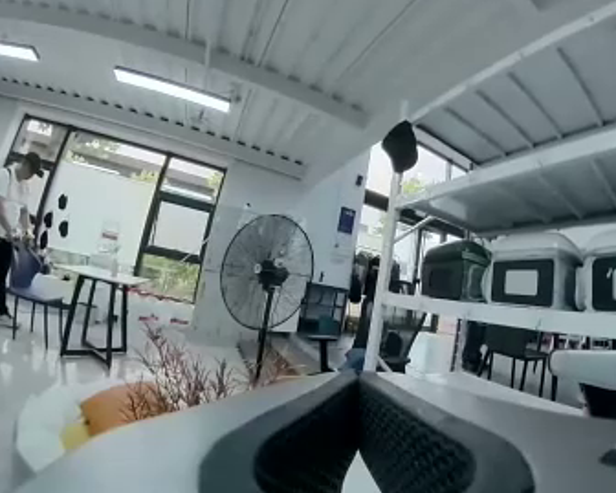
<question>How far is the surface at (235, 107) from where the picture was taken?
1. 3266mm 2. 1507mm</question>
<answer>1</answer>
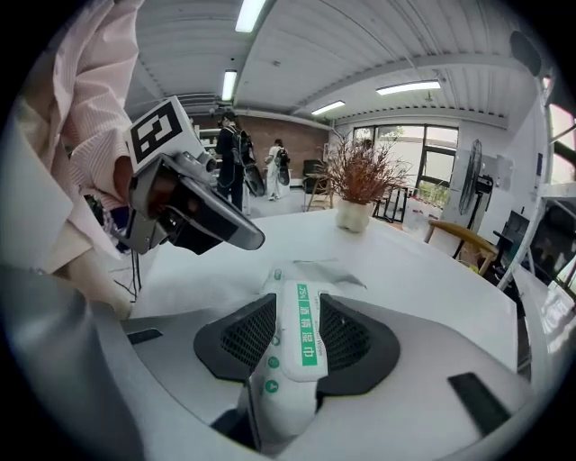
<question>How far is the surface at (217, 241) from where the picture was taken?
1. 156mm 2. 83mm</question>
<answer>1</answer>
